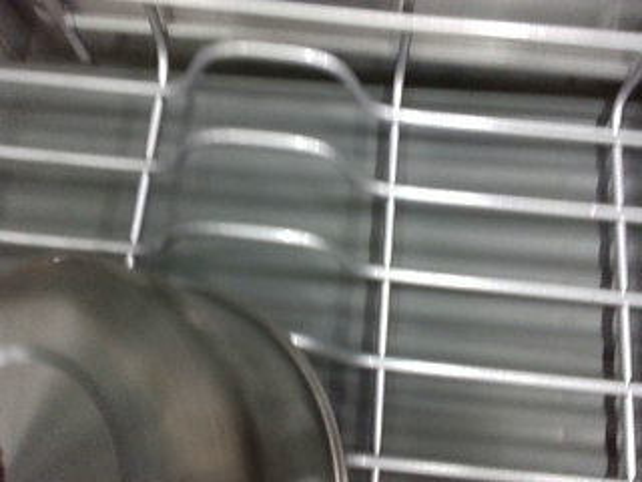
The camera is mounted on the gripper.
**Question:** In this picture, how far from the camera is pixel (235, 159), in inches?
**Answer:** About 9.8 inches

**Question:** In this picture, how far from the camera is pixel (277, 250), in inches?
**Answer:** About 9.4 inches

**Question:** In this picture, how far from the camera is pixel (442, 288), in inches?
**Answer:** About 9.0 inches

**Question:** In this picture, how far from the camera is pixel (414, 19), in inches?
**Answer:** About 8.1 inches

